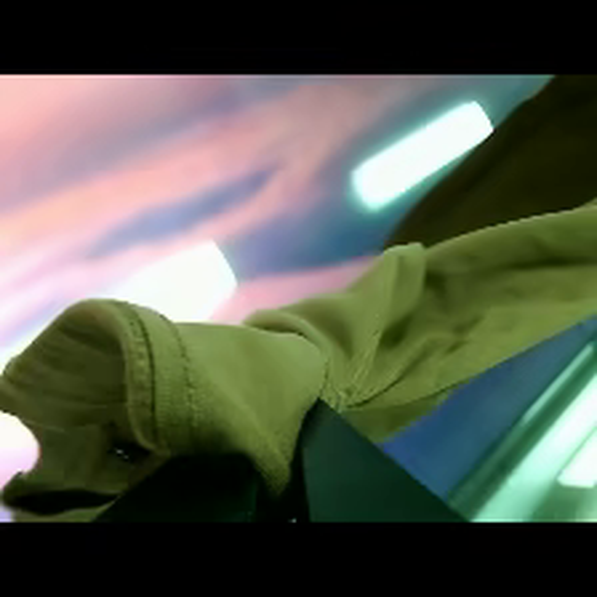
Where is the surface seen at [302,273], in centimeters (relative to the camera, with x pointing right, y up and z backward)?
(2.6, 3.7, -67.6)

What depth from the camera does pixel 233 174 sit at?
678 mm

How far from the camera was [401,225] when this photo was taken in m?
0.754

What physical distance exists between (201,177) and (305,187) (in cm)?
12.1

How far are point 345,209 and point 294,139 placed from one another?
98 millimetres

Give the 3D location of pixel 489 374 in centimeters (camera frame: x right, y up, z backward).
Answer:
(24.6, -7.7, -74.8)

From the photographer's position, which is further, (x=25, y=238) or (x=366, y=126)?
(x=366, y=126)

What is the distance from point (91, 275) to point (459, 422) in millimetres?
423

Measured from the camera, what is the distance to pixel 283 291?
0.659m

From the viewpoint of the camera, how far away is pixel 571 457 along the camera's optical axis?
0.746 meters

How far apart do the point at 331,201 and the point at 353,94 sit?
162mm

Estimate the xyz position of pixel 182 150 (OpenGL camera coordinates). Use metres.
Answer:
(-0.099, 0.163, -0.661)

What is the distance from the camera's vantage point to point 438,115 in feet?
2.747

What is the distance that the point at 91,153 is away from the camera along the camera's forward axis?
2.020 feet

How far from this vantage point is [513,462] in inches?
28.27

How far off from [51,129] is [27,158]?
0.040 meters

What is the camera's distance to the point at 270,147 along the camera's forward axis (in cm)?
71.0

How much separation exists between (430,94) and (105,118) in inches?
17.24

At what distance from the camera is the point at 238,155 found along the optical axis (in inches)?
27.12
